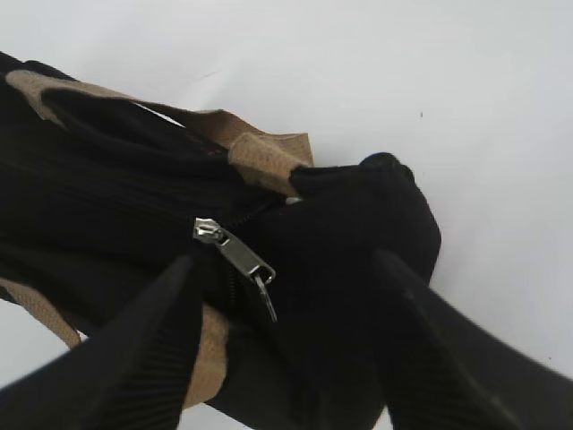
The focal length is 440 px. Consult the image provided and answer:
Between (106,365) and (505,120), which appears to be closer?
(106,365)

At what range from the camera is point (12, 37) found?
43.2 centimetres

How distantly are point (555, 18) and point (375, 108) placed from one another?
0.424ft

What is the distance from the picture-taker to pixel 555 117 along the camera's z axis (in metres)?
0.282

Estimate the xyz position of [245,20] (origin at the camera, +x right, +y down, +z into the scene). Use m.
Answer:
(-0.035, -0.146, 0.361)

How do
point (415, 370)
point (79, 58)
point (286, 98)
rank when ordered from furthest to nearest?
point (79, 58), point (286, 98), point (415, 370)

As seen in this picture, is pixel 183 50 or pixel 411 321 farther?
pixel 183 50

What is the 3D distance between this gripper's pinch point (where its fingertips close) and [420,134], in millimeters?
215

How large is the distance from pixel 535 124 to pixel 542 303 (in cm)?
11.3

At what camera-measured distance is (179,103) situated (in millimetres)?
358

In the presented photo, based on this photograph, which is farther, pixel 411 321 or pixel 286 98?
pixel 286 98

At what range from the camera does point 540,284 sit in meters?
0.276

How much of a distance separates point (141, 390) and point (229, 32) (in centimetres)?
33.5

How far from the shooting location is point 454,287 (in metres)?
0.287

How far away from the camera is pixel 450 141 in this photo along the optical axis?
0.297 metres

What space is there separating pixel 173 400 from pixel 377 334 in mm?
50

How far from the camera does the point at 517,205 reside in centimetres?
28.3

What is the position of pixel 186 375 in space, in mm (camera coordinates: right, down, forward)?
(-24, 42, 106)

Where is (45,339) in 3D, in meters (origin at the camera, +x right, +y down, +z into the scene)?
(-0.194, 0.112, 0.354)

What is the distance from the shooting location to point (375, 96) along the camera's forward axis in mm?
316

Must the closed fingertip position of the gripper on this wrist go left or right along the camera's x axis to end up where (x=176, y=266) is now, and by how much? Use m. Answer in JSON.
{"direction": "left", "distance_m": 0.026}

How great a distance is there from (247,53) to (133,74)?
0.104 meters

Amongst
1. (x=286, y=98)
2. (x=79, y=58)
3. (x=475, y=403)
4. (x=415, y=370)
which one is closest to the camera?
(x=475, y=403)

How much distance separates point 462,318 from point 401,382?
19mm

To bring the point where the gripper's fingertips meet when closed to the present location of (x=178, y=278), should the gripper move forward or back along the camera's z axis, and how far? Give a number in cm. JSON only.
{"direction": "back", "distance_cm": 2.0}

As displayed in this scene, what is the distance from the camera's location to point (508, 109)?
29.2cm

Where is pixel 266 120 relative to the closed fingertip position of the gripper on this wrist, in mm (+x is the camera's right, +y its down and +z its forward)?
(-16, -85, 213)
